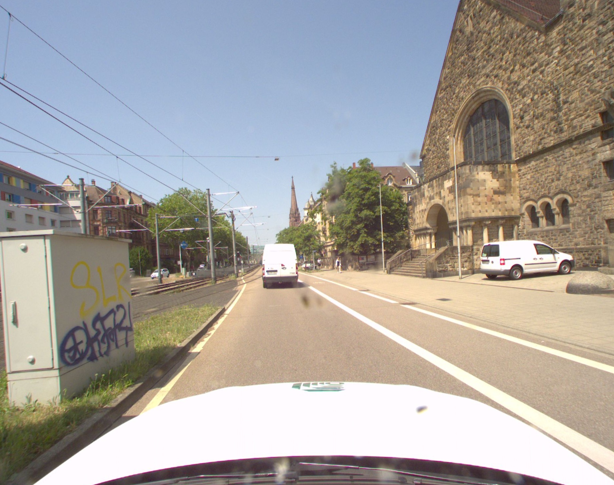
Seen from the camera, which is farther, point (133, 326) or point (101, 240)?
point (133, 326)

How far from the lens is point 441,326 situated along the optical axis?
686cm

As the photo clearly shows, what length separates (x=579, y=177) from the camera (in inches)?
638

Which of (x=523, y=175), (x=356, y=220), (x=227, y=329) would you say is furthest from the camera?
(x=356, y=220)

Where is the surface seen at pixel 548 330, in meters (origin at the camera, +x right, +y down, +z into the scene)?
(4.65, 1.67, 5.98)

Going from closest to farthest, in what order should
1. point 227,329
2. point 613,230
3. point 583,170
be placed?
point 227,329 → point 613,230 → point 583,170

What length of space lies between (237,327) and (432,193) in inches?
793

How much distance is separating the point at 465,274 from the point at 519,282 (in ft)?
17.9

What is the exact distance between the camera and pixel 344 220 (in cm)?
3419

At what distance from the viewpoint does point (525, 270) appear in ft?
47.8

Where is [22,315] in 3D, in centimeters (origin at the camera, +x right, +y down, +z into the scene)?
(-290, 74, 331)

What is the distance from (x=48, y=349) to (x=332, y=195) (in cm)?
3862

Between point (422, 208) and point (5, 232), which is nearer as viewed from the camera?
point (5, 232)

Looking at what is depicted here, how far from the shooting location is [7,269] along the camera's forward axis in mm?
3338

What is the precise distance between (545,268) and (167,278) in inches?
1412

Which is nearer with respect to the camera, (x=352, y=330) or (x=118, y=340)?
(x=118, y=340)

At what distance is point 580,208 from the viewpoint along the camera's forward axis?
1615 centimetres

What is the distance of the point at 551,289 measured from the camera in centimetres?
1087

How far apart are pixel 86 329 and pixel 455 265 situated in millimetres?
19151

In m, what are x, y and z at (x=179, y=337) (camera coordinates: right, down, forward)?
(-2.34, 1.74, 5.90)

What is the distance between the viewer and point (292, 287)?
58.1 ft

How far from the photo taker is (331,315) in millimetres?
8716

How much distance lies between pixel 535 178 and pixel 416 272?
8.68 meters
